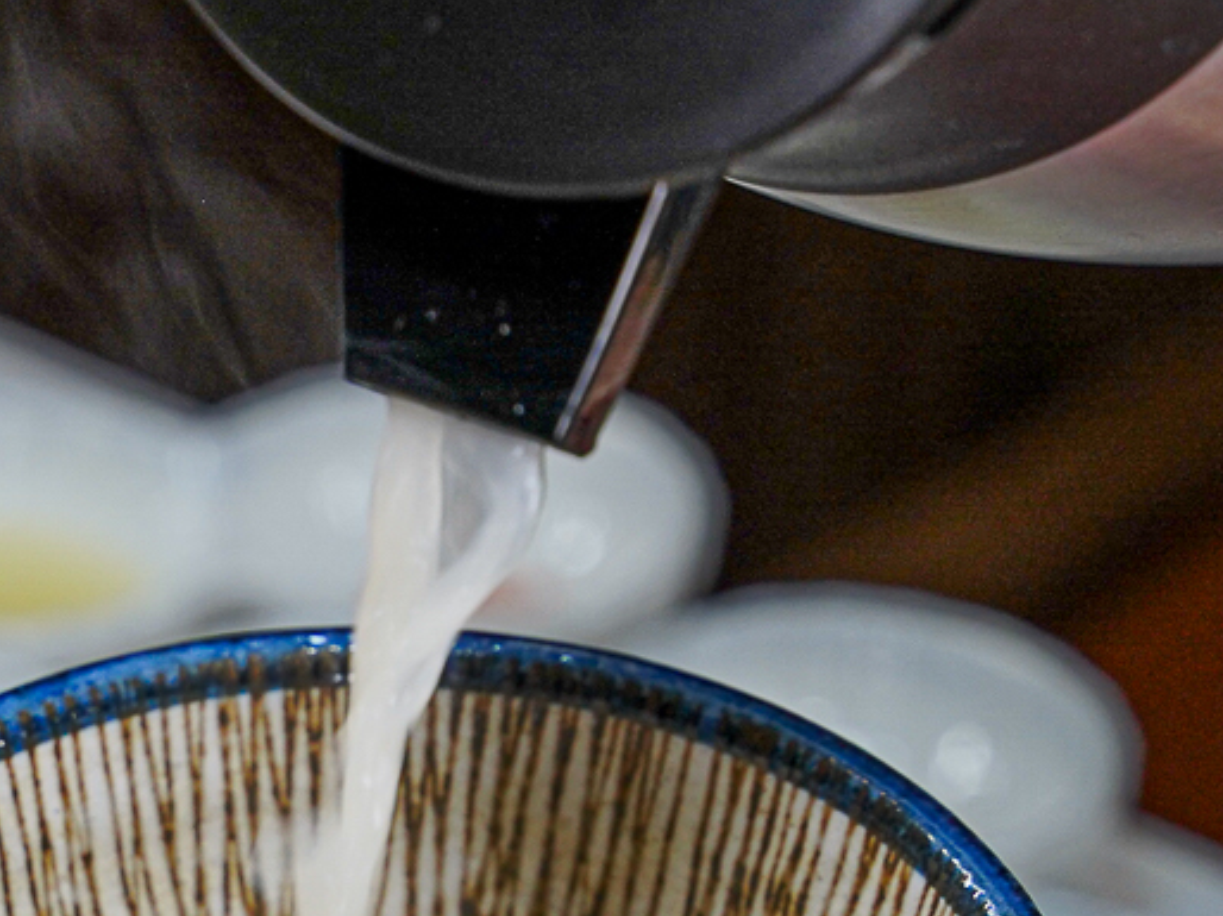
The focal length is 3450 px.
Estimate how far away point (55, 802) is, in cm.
32.4
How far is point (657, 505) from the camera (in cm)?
54.8
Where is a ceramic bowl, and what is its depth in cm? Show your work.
Pixel: (933, 703)
Edges: (700, 603), (1133, 793)
Size in pixels = √((1133 − 700)² + (793 − 603)²) = 473 px
True size ≈ 7.0 cm
Depth = focal length × true size ÷ size in pixels = 3450 × 7.0 ÷ 473 = 51.1 cm
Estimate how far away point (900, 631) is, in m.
0.518
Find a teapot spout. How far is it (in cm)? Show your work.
Pixel: (505, 293)
Edges: (343, 289), (662, 298)
Size in pixels = √((662 − 343)² + (298 − 289)²) = 319 px
True size ≈ 2.5 cm
Depth = focal length × true size ÷ size in pixels = 3450 × 2.5 ÷ 319 = 27.0 cm
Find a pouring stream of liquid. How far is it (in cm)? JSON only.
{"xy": [398, 667], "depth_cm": 31.3}
